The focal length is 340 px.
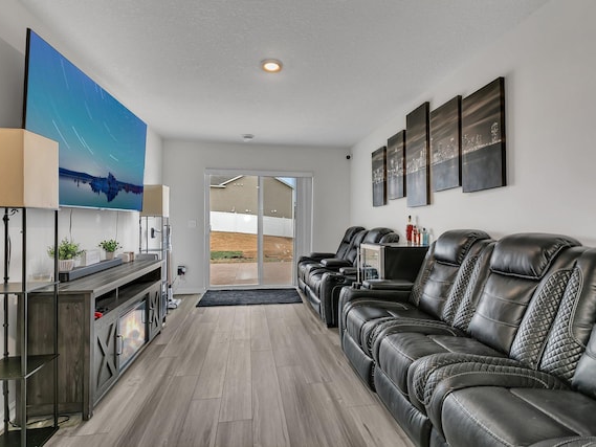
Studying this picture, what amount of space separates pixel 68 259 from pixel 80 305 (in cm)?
49

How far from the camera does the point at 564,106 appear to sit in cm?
196

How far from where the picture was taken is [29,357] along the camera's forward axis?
1.93 meters

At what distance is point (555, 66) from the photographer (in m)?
2.01

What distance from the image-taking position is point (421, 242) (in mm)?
3486

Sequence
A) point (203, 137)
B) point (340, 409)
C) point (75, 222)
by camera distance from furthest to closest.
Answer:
1. point (203, 137)
2. point (75, 222)
3. point (340, 409)

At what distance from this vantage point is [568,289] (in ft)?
5.26

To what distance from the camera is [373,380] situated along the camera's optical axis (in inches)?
85.7

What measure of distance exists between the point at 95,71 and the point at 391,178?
3.32m

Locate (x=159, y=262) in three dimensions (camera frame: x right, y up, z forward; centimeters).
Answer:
(-142, -40, 347)

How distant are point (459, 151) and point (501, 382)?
204 cm

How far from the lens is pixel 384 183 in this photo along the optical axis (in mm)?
4499

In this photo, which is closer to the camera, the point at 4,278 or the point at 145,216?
the point at 4,278

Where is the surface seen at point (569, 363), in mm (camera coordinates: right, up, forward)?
(1173, -607, 1439)

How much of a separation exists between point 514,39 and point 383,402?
8.41 feet

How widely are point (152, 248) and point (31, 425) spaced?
9.71 feet

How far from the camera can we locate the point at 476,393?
4.06 ft

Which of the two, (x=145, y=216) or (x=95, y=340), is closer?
(x=95, y=340)

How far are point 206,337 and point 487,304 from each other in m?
2.60

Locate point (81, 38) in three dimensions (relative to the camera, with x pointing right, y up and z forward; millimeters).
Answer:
(-1575, 1348, 2472)

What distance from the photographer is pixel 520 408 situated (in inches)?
44.4

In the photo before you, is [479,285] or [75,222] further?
[75,222]

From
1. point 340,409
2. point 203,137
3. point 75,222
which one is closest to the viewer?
point 340,409
